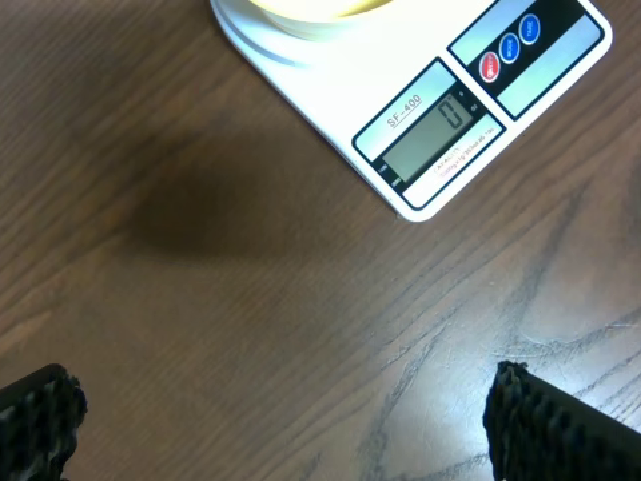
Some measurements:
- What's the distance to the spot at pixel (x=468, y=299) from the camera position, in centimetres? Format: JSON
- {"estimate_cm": 25.6}
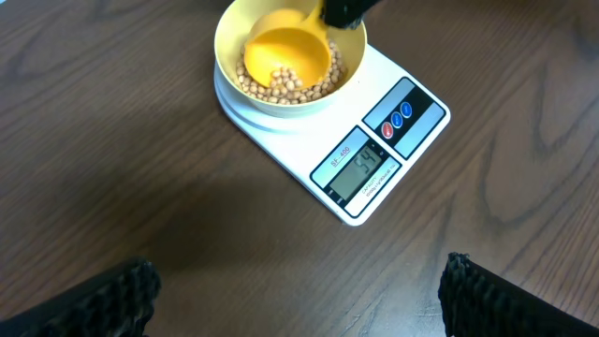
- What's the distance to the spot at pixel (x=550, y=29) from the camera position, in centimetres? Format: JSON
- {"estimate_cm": 34.3}
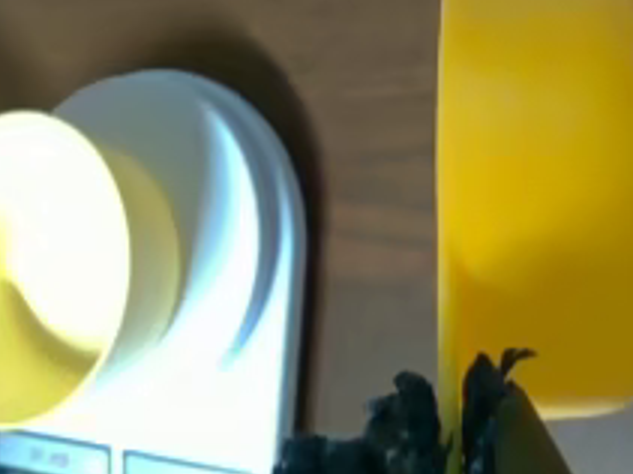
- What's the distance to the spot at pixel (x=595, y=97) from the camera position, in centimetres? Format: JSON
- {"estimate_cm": 10.6}
